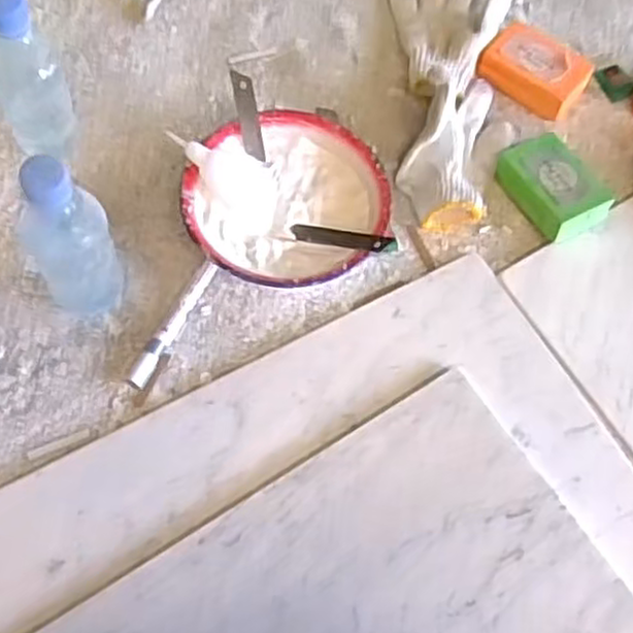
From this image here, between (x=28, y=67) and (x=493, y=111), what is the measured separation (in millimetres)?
431

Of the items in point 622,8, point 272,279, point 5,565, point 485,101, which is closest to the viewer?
point 5,565

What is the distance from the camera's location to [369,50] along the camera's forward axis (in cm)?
80.6

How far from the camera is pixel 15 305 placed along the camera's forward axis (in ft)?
2.120

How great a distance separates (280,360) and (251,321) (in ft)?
0.163

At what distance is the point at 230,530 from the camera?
21.72 inches

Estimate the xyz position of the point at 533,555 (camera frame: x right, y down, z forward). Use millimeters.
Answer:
(165, 181, 560)

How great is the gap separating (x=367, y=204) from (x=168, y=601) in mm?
371

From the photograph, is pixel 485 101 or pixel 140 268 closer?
pixel 140 268

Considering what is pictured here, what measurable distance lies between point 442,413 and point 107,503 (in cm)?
27.2

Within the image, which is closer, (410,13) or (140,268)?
(140,268)

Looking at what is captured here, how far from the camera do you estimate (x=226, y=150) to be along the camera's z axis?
2.264ft

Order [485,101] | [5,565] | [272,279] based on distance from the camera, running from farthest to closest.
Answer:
[485,101] > [272,279] > [5,565]

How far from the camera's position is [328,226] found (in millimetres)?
673

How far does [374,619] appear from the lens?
0.529 meters

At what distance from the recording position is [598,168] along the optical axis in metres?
0.757

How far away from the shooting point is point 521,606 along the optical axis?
0.541 metres

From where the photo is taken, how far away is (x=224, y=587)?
20.88 inches

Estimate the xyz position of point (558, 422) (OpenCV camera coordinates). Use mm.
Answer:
(200, 88, 625)

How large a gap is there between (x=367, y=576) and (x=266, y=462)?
0.386ft

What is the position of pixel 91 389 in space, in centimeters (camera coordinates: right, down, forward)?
(-18.5, 6.0, 61.6)

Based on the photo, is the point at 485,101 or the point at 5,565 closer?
the point at 5,565

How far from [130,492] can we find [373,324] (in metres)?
0.243
